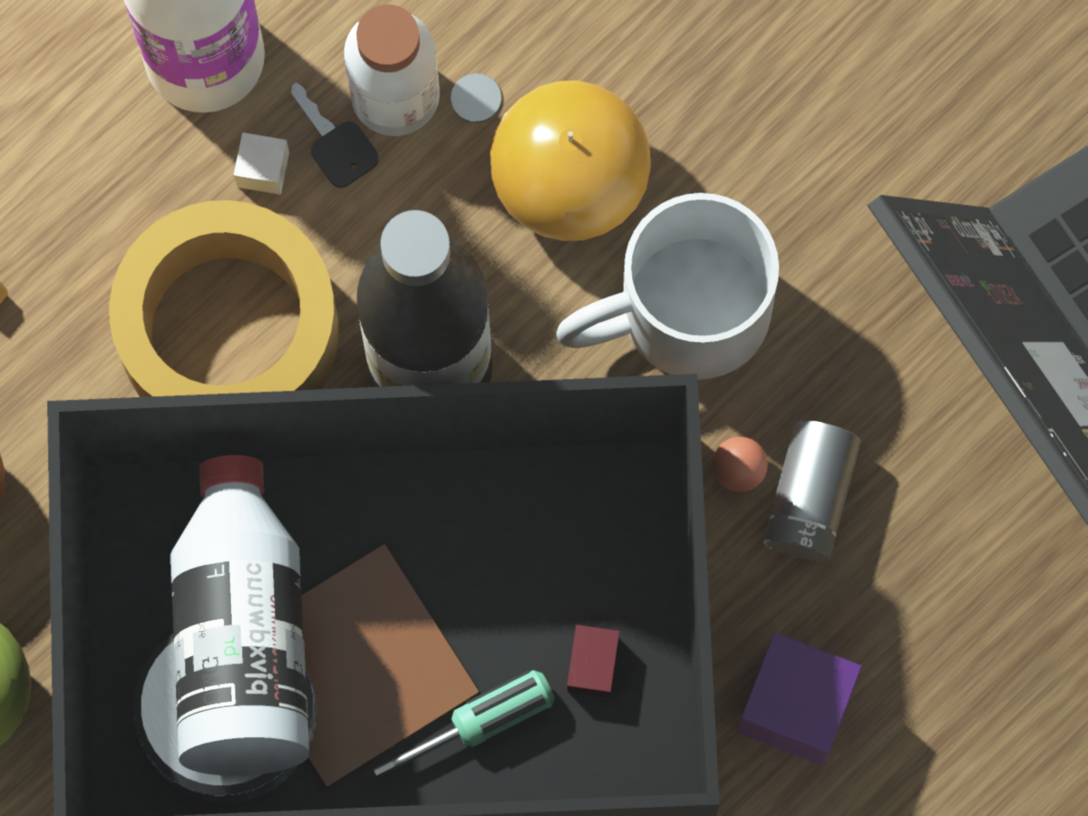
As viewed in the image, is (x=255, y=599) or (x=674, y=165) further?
(x=674, y=165)

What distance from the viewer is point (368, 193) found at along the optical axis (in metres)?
2.181

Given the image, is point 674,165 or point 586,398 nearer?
point 586,398

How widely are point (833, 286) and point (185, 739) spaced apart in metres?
0.401

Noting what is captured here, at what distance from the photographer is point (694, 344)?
6.860ft

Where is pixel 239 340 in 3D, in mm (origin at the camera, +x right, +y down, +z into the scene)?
(-149, -33, 2164)

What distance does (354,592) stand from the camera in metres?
2.127

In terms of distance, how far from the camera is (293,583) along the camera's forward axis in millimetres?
2050

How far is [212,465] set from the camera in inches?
81.58

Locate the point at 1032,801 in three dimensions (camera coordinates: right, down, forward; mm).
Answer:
(233, 188, 2110)

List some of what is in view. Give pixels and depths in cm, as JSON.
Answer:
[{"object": "block", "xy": [261, 163], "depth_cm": 216.2}]

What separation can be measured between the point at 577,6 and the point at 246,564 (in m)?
0.354

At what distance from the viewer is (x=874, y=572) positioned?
2136 millimetres

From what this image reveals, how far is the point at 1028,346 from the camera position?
2.043 meters

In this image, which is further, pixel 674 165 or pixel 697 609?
pixel 674 165

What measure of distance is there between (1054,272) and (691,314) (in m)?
0.178

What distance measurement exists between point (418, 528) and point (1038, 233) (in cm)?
33.6

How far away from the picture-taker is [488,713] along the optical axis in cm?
209.8
